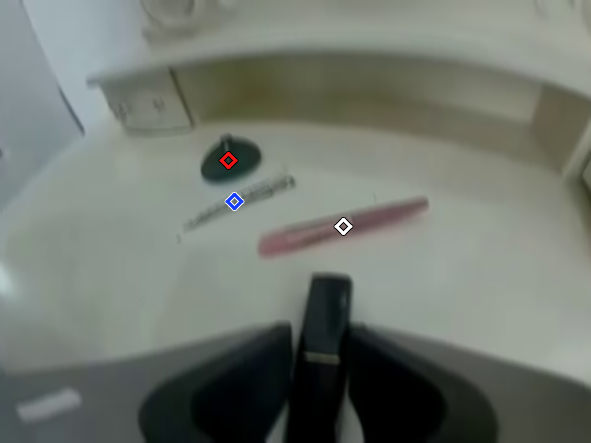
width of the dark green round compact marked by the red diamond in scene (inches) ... 2.1
